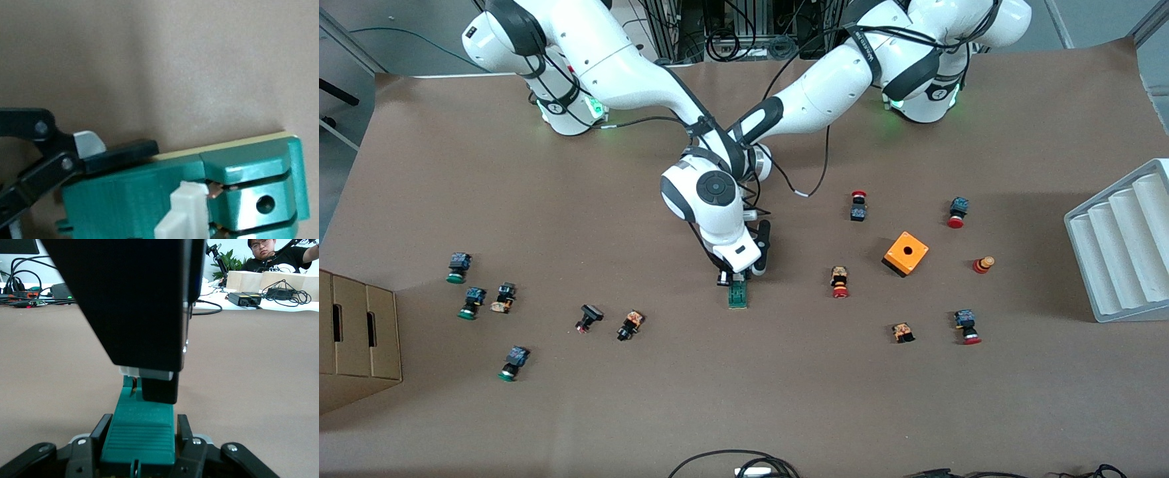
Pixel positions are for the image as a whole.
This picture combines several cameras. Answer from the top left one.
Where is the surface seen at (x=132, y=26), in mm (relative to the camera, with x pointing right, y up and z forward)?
(-14, 48, 199)

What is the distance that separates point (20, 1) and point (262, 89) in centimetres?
13.4

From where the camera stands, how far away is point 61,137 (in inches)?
6.90

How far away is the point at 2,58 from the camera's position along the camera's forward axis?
0.653 ft

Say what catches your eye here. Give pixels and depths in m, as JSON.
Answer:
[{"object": "load switch", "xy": [257, 200], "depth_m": 0.165}]

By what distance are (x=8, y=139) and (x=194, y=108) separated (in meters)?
0.099

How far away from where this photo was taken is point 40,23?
198 millimetres

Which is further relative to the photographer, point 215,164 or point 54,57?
point 54,57

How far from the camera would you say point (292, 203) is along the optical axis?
0.541ft

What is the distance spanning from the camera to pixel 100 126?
20.3 cm

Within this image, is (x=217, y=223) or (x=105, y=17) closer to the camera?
(x=217, y=223)

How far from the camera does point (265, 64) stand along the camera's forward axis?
0.202 meters

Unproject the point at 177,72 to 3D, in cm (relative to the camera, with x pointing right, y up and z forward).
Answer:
(1.0, 2.5, 20.2)

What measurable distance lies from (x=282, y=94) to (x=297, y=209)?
64mm

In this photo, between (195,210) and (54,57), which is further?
(54,57)

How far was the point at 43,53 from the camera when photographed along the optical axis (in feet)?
0.654

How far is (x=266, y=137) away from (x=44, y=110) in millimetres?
111

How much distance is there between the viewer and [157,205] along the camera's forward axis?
0.176 m
